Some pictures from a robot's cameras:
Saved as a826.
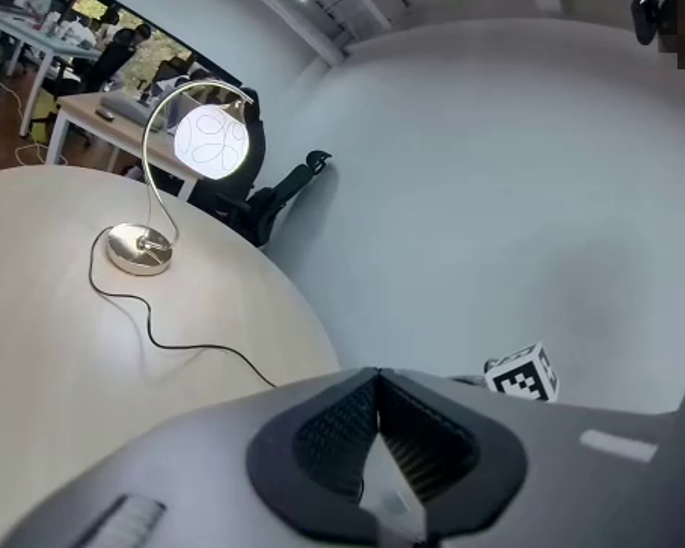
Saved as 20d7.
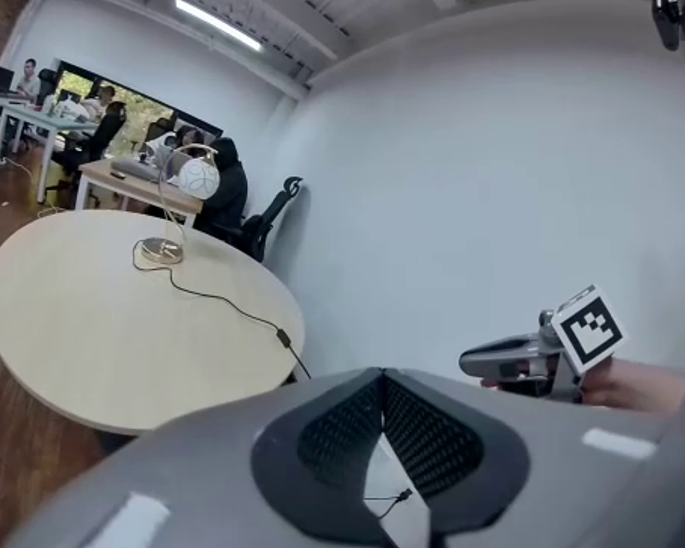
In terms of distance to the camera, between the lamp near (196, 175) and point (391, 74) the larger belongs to point (391, 74).
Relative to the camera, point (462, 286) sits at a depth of 0.717 m.
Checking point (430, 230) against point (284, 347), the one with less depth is point (284, 347).
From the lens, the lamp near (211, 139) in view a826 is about 0.309 m away.
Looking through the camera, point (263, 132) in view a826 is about 1.218 m away.
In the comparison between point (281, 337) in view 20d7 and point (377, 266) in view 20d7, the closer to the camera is point (281, 337) in view 20d7.
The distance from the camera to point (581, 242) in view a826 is 0.471 m.
